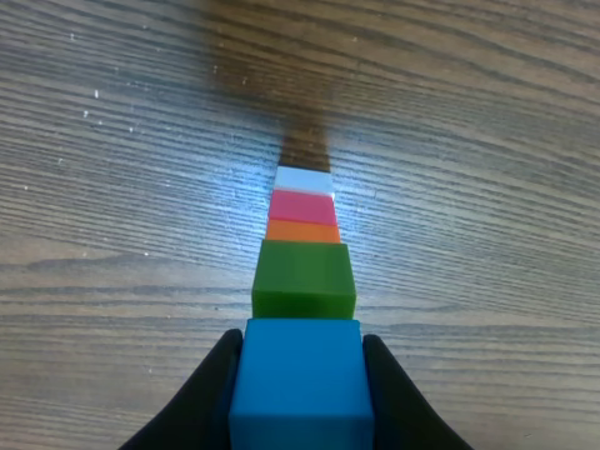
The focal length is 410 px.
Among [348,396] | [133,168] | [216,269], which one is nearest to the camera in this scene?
[348,396]

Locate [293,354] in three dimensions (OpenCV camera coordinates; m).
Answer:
(-0.001, 0.026, 0.081)

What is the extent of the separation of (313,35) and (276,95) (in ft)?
0.094

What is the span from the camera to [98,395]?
0.257m

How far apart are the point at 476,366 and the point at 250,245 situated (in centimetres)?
15.6

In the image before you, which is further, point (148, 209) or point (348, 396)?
point (148, 209)

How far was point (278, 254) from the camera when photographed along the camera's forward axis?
115 mm

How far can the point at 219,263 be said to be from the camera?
215mm

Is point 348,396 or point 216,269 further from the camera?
point 216,269

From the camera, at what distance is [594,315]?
23.0cm

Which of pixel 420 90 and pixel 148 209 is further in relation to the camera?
pixel 148 209

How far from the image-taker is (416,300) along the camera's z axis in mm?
225

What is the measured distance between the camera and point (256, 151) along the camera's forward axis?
19.0cm

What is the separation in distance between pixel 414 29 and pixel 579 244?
0.459 feet

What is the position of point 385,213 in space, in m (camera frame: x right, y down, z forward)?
(0.042, -0.006, 0.203)

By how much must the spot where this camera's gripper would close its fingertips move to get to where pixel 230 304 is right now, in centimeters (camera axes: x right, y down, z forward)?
(-3.9, 1.2, 12.7)

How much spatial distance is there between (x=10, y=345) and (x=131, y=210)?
0.123 metres

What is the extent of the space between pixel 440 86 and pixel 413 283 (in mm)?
101

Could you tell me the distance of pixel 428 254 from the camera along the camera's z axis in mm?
213

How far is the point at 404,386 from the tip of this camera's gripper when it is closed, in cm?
3.3

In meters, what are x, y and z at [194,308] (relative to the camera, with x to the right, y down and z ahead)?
(-0.059, 0.046, 0.227)

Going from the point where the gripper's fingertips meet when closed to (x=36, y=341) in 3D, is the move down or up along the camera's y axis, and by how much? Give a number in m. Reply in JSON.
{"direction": "down", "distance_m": 0.037}

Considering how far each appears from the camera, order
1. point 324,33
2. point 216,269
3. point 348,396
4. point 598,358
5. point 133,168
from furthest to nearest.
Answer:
point 598,358 → point 216,269 → point 133,168 → point 324,33 → point 348,396

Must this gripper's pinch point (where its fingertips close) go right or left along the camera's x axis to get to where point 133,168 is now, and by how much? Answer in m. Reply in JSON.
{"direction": "left", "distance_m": 0.079}

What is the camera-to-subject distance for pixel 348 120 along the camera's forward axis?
7.24 inches

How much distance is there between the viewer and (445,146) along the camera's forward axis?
0.189 m

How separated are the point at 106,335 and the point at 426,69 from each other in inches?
8.66
